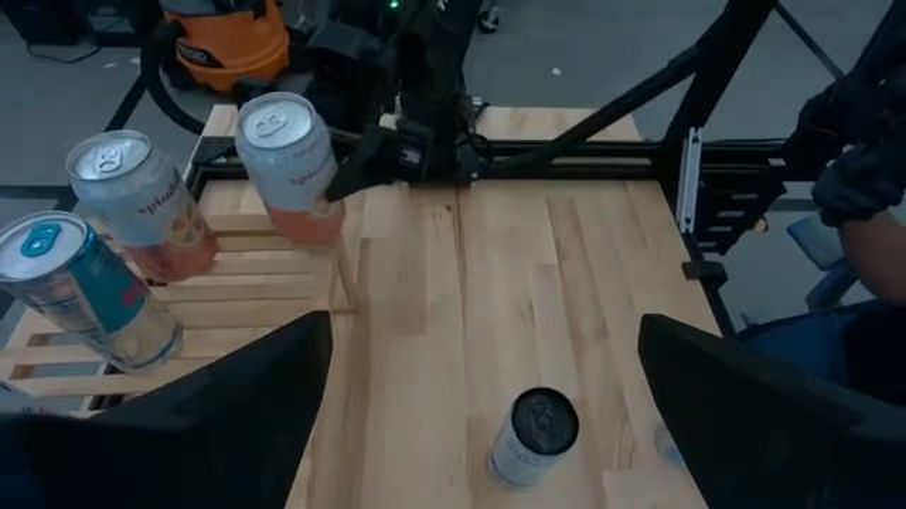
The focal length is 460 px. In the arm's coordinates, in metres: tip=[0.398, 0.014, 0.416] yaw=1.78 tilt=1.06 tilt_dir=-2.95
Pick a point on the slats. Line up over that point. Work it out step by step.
Slats: at (269, 263)
Going straight down, the gripper lands: below the picture
Offset right in the picture: about -0.179 m
Offset up in the picture: about 0.217 m
Picture right, in the arm's axes = (cos(yaw), sin(yaw)) = (cos(1.78), sin(1.78)) = (-0.208, 0.978)
Picture up, in the arm's axes = (-sin(yaw), cos(yaw)) = (-0.978, -0.208)
Move = offset right * picture right + offset up * picture up = -0.179 * (-0.208, 0.978) + 0.217 * (-0.978, -0.208) = (-0.175, -0.220) m
Goal = tip + move = (0.398, 0.014) + (-0.175, -0.220) = (0.223, -0.206) m
Length of the move = sqrt((-0.175)^2 + (-0.220)^2) = 0.281 m
Lined up already (within 0.02 m)? 0.281 >= 0.02, so no
